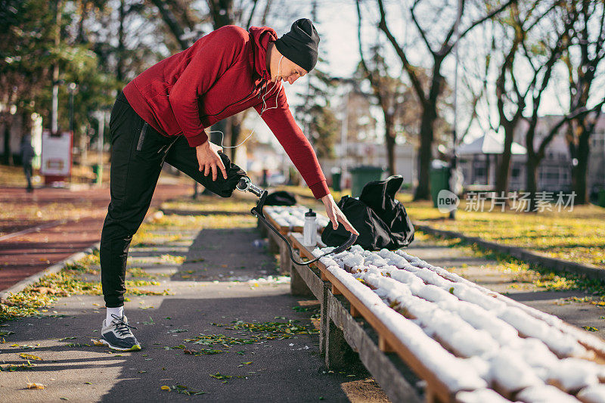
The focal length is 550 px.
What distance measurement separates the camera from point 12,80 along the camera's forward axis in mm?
30547

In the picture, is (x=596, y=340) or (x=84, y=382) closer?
(x=596, y=340)

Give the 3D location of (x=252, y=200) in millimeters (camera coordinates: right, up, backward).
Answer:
(-1851, 28, -20406)

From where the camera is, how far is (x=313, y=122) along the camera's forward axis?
154 feet

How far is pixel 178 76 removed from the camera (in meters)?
3.29

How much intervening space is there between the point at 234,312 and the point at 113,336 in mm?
1320

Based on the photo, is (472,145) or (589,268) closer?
(589,268)

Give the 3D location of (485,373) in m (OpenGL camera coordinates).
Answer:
(0.59, -0.56, -1.77)

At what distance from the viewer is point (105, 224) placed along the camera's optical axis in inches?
142

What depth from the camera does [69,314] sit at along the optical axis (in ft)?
14.9

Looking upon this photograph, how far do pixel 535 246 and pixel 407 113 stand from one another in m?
43.0

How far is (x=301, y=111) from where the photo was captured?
4644 centimetres

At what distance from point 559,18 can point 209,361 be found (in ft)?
66.8

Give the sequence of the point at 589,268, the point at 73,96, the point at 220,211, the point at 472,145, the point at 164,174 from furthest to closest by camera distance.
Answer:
the point at 164,174 → the point at 73,96 → the point at 472,145 → the point at 220,211 → the point at 589,268

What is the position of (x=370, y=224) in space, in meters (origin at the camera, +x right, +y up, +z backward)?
(0.58, -0.19, -4.64)

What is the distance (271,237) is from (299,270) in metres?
3.80

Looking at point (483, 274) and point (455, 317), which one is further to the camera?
point (483, 274)

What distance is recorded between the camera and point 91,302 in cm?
499

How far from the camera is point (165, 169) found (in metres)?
55.9

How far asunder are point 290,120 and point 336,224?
30.7 inches

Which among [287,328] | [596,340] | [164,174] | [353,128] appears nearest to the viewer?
[596,340]

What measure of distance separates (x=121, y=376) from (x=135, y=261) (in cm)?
420

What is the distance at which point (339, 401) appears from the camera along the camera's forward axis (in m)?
2.94
